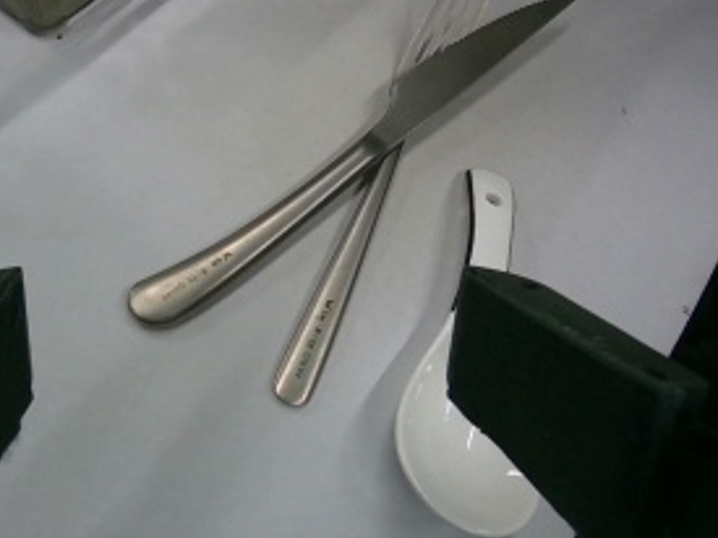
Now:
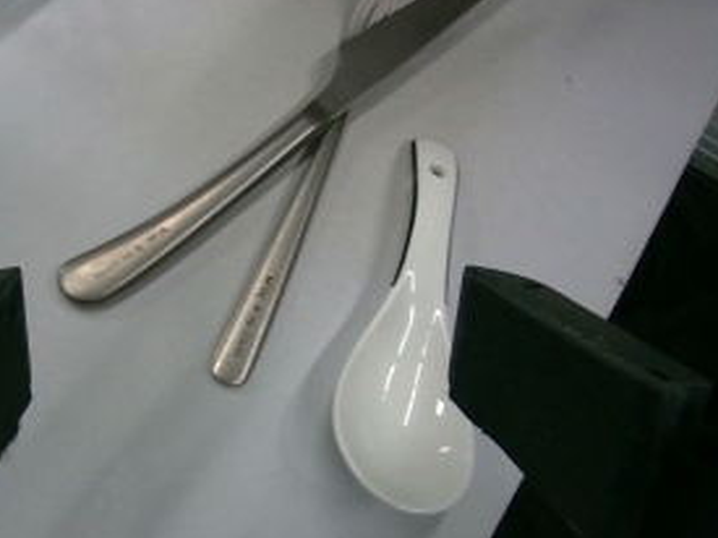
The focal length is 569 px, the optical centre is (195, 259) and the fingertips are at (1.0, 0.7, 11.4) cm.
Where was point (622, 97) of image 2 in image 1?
[681, 128]
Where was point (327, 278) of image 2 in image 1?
[385, 303]
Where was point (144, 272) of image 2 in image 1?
[209, 295]
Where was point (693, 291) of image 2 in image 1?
out of view
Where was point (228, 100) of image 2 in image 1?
[286, 132]
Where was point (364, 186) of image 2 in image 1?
[420, 214]
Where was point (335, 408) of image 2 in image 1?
[398, 430]
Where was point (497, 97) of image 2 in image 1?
[551, 128]
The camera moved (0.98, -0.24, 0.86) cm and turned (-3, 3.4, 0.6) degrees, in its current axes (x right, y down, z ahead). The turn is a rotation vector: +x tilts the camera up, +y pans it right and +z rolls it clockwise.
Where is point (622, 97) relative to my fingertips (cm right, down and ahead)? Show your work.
Same point in image 1: (681, 128)
Lens distortion: small
Corrected for the turn = (681, 128) rotated by (3, -3.4, -0.6) degrees = (630, 98)
Shift in x = 630 - 622 = 8 px, too small to triangulate
Depth by eye ≈ 23.7 cm
Right of the camera ≈ 18.0 cm
Down from the camera ≈ -6.8 cm
Offset = (right, down, depth) - fingertips = (18.0, -6.8, 23.7) - (1.0, 0.7, 11.4) = (17.0, -7.5, 12.3) cm
Would closing now pinch that exact spot? no
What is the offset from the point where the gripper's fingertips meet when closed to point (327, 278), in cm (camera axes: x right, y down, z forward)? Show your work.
Same point in image 1: (385, 303)
Lens distortion: small
Corrected for the turn = (385, 303) rotated by (3, -3.4, -0.6) degrees = (348, 271)
Shift in x = 348 - 327 = 21 px
Pixels from centre = 348 - 195 = 153 px
Depth = (focal length × move right - pixels from centre × move ahead) / shift = (569 × 0.98 - 153 × 0.86) / 21 = (557.62 - 131.58) / 21 = 426.04 / 21 = 20.3 cm
Right of the camera = (x - centre x) × depth / focal length = (327 - 195) × 20.3 / 569 = 4.7 cm
Down from the camera = (y - centre y) × depth / focal length = (278 - 259) × 20.3 / 569 = 0.7 cm
Offset = (right, down, depth) - fingertips = (4.7, 0.7, 20.3) - (1.0, 0.7, 11.4) = (3.7, 0.0, 8.9) cm
Would closing now pinch that exact spot? no
